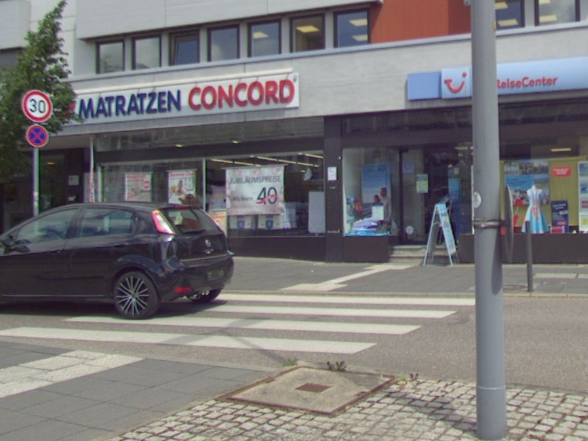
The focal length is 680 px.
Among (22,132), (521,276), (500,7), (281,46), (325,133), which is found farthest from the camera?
(281,46)

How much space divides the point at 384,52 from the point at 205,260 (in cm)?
863

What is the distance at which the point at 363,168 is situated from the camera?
16664 mm

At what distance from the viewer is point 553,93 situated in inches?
533

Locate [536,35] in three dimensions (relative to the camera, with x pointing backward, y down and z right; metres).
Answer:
(-13.70, -3.85, 5.17)

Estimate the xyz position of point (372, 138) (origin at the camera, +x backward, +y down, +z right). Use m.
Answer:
(-15.75, -1.86, 1.85)

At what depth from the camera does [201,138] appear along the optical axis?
19.6m

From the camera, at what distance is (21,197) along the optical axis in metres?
27.7

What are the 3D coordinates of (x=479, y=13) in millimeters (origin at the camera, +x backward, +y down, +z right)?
(-3457, -1073, 984)

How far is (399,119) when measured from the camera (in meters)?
16.3

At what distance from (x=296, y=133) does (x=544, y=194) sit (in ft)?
22.5

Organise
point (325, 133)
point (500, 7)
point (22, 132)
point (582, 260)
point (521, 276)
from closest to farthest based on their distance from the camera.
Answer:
point (500, 7), point (521, 276), point (582, 260), point (22, 132), point (325, 133)

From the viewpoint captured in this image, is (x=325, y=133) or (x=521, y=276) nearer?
(x=521, y=276)

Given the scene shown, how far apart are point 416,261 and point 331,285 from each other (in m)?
4.24

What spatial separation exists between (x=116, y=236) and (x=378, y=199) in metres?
8.48

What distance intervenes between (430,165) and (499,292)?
1400cm

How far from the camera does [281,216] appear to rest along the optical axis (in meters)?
17.3

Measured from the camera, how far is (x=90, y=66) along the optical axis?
931 inches

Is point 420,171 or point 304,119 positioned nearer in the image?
point 304,119

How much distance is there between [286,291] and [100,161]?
10343mm

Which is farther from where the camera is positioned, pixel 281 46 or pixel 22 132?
pixel 281 46

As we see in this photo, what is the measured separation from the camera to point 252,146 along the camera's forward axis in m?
17.2

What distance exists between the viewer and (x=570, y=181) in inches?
560
